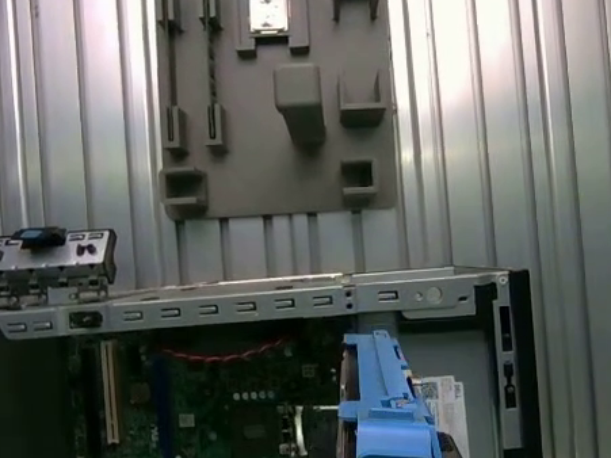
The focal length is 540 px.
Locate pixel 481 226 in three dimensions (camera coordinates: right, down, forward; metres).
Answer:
(0.158, -0.002, 0.471)

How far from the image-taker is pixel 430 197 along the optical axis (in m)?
0.48

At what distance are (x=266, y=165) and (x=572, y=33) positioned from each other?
0.30 m

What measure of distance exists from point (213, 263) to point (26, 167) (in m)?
0.19

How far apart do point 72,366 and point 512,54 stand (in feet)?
1.57

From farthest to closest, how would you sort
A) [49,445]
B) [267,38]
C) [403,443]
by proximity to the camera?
[267,38] > [49,445] > [403,443]

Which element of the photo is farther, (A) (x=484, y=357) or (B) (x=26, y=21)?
(B) (x=26, y=21)

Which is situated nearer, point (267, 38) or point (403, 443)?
point (403, 443)

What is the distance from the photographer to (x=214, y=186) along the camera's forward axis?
0.48m

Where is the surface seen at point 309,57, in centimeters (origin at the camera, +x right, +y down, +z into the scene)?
(0.4, -15.2, 48.2)

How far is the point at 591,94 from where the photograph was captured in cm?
47.2

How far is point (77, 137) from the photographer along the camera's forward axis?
501 mm

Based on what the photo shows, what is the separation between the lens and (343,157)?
1.564 feet

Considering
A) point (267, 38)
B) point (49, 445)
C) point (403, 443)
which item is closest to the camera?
point (403, 443)

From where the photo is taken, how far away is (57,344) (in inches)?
18.22

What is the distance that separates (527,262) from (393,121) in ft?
0.57

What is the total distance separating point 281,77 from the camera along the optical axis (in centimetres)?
34.4

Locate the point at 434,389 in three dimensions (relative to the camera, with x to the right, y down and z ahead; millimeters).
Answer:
(77, 96, 313)

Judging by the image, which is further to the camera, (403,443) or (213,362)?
(213,362)

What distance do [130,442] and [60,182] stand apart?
0.24 m

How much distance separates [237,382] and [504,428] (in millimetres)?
238

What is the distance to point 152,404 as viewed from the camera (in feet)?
1.53

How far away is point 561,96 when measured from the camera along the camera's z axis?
18.64 inches
